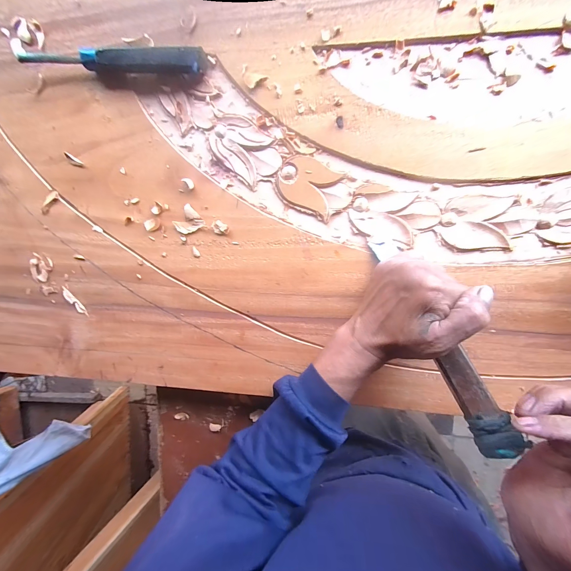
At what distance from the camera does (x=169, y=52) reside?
0.292 m

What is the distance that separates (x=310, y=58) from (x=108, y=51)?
9.01 inches

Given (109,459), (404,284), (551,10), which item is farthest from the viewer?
(109,459)

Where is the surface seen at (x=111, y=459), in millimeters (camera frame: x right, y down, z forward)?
(-834, 833, 1276)

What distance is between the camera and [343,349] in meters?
0.277

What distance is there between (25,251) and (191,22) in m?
0.356

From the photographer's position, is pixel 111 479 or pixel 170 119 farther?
pixel 111 479

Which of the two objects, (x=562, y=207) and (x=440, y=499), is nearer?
(x=562, y=207)

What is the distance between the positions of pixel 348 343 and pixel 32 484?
1.145 m

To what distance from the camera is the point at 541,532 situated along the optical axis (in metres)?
0.179

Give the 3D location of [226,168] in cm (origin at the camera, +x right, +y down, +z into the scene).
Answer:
(-7.1, -14.1, 32.0)

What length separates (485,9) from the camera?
26.4 cm

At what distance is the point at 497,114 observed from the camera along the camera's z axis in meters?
0.278

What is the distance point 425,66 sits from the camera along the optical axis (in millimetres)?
280

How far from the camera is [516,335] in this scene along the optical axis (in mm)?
295

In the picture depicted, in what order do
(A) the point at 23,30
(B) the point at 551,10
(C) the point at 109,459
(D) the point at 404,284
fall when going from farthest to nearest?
(C) the point at 109,459
(A) the point at 23,30
(B) the point at 551,10
(D) the point at 404,284

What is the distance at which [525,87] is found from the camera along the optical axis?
10.72 inches

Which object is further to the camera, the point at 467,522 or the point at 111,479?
the point at 111,479

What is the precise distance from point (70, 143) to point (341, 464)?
57.7 cm

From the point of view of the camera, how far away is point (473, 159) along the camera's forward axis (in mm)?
284

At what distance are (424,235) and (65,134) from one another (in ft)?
1.500

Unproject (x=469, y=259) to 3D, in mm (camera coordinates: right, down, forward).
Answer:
(206, -29, 298)

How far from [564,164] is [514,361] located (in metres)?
0.214
